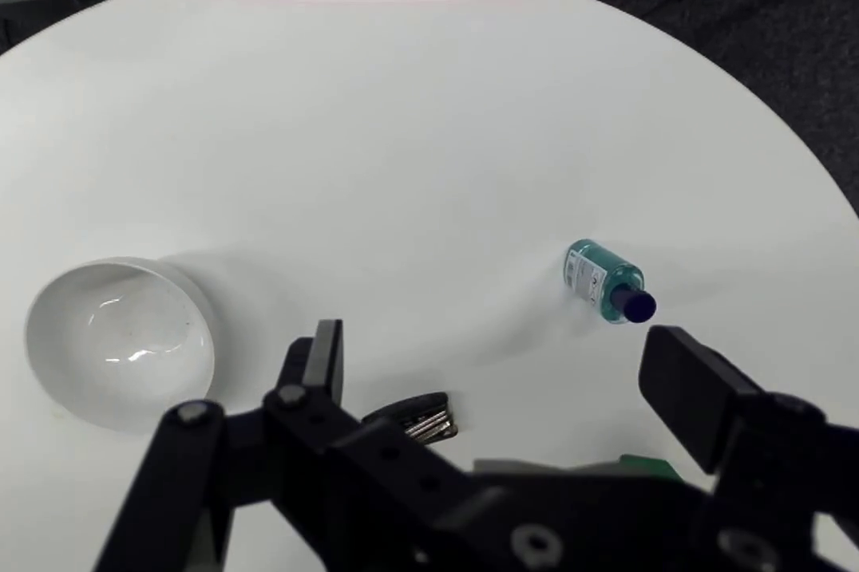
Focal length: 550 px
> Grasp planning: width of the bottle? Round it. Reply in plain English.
It's about 4 cm across.
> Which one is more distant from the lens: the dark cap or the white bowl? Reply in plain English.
The white bowl, by depth.
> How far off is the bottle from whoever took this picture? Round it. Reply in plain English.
It's about 42 cm away.
